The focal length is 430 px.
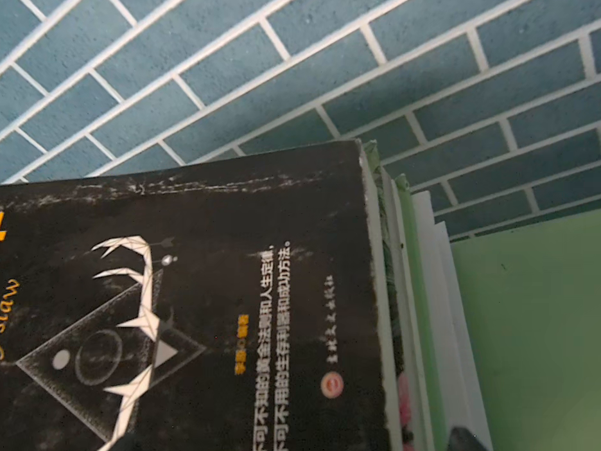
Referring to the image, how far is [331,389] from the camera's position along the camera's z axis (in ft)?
0.400

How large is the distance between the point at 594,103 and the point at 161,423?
1.209ft

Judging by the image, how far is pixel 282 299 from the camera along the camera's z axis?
139 millimetres

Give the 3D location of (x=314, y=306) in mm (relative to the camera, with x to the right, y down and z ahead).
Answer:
(4, 23, 135)

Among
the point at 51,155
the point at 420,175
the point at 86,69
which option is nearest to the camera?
the point at 86,69

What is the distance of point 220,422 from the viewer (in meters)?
0.127

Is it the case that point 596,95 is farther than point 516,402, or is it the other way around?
point 596,95

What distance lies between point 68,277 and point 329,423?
0.109 meters

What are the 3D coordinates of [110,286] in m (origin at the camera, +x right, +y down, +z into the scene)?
(-0.068, 0.021, 0.155)

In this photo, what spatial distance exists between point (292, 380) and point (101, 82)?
340mm

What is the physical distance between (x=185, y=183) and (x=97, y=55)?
25.0cm

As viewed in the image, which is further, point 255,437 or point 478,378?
point 478,378

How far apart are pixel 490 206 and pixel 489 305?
252 mm

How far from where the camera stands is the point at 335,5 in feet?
1.002

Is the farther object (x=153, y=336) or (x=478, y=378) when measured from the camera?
(x=478, y=378)

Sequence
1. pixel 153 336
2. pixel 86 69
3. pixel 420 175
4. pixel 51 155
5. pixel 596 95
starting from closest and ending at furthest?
pixel 153 336 → pixel 596 95 → pixel 86 69 → pixel 420 175 → pixel 51 155

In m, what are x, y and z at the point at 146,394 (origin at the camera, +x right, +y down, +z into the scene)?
(-0.049, 0.049, 0.137)

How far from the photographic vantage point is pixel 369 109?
0.366m

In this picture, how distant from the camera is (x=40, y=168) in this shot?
46.2 centimetres

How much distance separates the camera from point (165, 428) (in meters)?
0.131

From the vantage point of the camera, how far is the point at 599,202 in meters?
0.409

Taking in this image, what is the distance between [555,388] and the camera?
0.171 meters

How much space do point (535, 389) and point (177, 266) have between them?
5.65 inches
